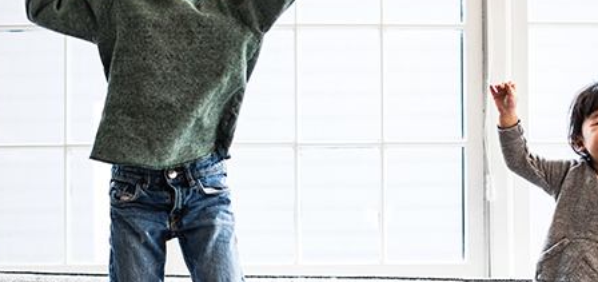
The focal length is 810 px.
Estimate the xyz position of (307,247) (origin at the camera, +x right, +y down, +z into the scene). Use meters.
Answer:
(0.03, 0.31, 2.35)

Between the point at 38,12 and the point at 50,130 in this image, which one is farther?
the point at 50,130

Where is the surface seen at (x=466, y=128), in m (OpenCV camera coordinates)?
(0.48, -0.03, 2.31)

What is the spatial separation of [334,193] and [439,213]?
0.31 metres

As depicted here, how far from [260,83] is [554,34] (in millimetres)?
870

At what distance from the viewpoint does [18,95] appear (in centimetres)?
245

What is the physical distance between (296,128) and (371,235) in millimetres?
377

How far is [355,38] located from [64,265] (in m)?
1.06

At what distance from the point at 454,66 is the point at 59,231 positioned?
1.25 m

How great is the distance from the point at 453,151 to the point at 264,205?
1.86 ft

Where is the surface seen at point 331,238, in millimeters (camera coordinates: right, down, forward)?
(96, 283, 2344)

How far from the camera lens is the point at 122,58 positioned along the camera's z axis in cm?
134

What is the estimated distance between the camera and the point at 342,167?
235 cm

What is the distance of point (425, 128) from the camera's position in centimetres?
235

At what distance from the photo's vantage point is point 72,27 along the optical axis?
1411mm

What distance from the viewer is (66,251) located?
2.39 meters

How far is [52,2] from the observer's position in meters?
1.39

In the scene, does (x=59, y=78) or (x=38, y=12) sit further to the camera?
(x=59, y=78)

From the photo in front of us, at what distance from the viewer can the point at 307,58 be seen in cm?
239

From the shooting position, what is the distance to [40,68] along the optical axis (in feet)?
8.03
